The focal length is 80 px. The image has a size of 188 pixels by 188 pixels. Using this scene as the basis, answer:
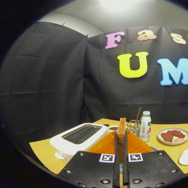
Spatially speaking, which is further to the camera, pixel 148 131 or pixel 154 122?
pixel 154 122

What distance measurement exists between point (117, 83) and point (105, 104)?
0.899 feet

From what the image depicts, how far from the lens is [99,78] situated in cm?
87.8

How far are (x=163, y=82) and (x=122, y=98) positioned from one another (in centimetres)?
41.4

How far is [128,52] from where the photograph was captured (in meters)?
0.724

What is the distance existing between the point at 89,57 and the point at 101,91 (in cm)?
52.8

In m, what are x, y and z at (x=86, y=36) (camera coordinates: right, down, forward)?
(-0.218, -0.953, 0.971)

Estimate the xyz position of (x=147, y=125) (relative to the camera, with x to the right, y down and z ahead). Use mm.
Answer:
(246, 181, 319)

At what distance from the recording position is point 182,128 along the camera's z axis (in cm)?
27.8

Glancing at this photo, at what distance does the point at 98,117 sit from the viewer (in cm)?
91.8

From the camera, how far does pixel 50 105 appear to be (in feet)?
2.407

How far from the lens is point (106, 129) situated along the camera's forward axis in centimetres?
28.3

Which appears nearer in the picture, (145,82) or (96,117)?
(145,82)

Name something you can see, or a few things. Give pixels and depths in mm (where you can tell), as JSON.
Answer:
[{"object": "desk", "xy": [43, 151]}, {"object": "orange plate", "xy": [108, 144]}, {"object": "small dark-filled dish", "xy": [113, 128], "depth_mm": 539}, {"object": "toaster", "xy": [77, 138], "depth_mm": 230}, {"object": "white bottle", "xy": [145, 126], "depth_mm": 322}]

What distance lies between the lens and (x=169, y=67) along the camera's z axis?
0.472m

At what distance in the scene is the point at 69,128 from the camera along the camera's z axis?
33.18 inches

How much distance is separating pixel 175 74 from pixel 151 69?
239 millimetres

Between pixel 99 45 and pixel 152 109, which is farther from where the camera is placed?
pixel 99 45
